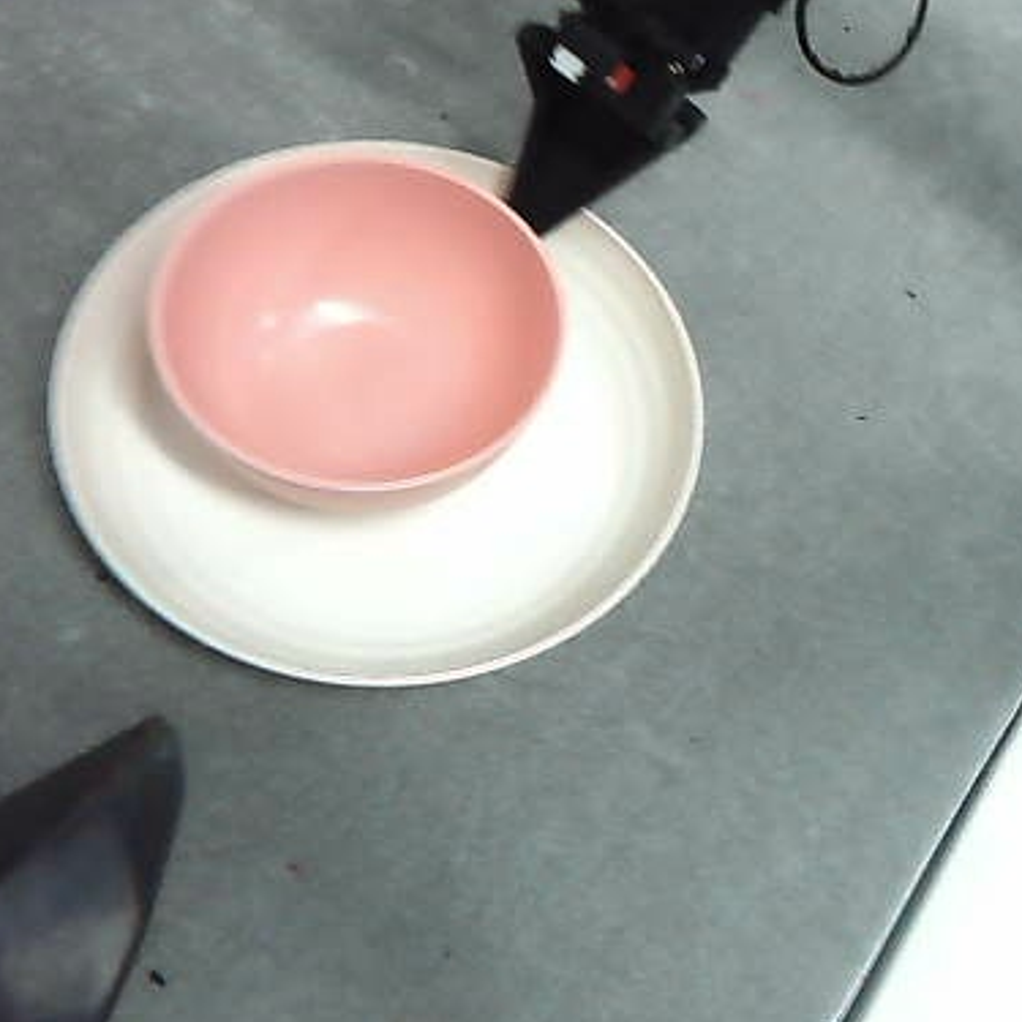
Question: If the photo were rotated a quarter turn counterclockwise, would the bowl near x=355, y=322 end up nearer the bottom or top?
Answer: bottom

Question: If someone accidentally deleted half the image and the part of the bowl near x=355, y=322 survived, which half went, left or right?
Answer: right

